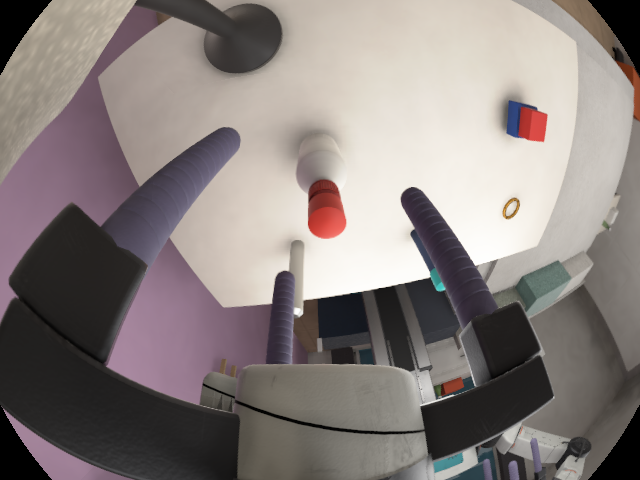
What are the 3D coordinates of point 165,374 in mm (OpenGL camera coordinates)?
(-539, -469, -517)

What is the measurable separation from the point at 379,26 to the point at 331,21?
0.197ft

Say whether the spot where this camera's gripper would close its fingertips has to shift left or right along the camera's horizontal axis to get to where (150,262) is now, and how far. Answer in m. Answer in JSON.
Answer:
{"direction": "left", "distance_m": 0.033}

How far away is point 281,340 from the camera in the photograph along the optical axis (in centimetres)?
12.6

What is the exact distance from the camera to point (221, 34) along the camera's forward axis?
12.2 cm

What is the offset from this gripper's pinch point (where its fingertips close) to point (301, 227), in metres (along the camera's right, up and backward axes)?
(-0.024, 0.001, -0.225)

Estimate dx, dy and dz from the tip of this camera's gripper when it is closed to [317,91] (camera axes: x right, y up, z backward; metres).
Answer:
(0.004, 0.167, -0.090)

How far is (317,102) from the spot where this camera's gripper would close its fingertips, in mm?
184

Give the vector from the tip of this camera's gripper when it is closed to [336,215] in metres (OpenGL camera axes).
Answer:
(0.017, -0.004, 0.001)

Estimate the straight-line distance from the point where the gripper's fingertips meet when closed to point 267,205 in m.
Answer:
0.212

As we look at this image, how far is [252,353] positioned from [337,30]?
1.491m

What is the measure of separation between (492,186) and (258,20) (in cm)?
45.3

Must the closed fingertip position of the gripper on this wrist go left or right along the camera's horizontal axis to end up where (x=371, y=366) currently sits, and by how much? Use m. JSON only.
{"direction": "right", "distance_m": 0.018}

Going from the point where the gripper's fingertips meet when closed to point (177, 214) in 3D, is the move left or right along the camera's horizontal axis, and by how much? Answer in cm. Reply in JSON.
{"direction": "left", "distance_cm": 3.3}

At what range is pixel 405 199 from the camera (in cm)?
12.2

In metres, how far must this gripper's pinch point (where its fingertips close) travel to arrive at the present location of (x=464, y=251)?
0.095

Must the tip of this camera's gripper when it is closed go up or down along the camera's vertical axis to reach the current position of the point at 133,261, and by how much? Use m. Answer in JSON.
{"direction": "down", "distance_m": 0.024}

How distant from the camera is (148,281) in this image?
57.4 cm

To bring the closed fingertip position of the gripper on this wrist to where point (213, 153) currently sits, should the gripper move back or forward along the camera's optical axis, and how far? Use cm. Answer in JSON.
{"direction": "back", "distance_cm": 6.7}

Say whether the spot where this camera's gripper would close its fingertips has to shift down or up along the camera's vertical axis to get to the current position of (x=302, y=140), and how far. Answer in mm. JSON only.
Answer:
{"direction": "up", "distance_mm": 114}
